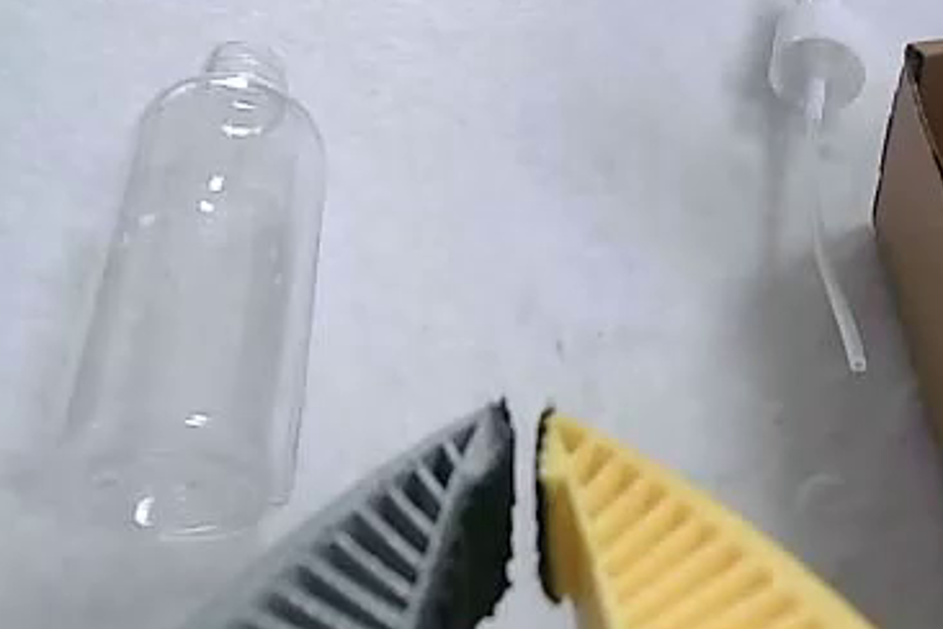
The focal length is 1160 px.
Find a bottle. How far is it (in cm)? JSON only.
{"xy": [181, 426], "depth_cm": 23.6}
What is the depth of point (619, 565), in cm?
10.8
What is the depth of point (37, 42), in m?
0.321
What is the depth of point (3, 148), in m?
0.293
